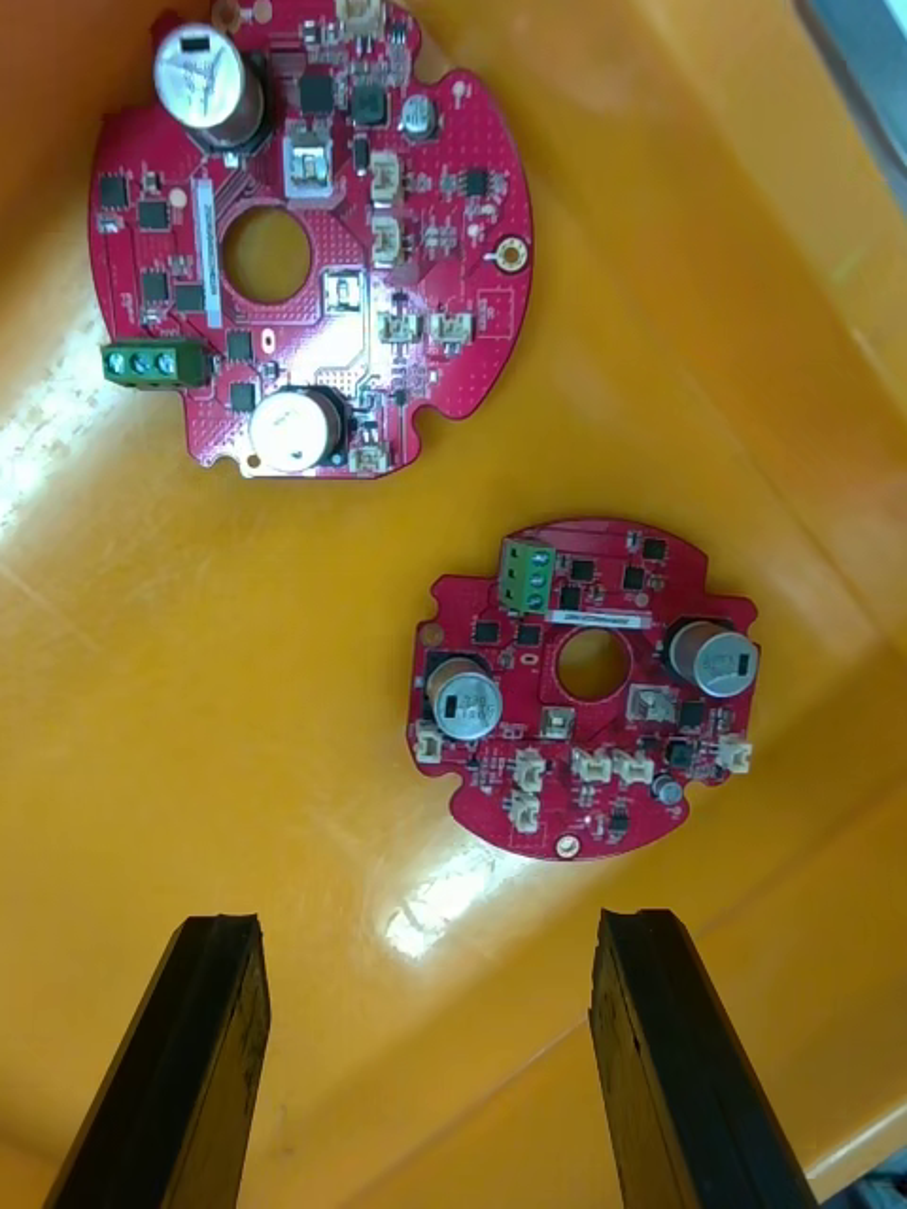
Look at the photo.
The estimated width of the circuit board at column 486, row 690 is 3.5 in.
